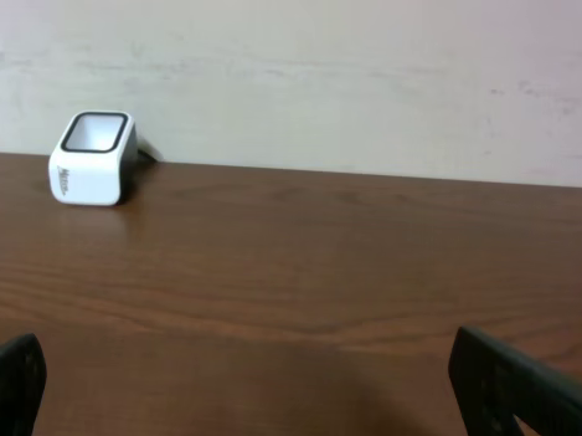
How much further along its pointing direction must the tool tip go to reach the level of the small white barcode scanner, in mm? roughly 394 mm
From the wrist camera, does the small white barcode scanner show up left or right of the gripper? left
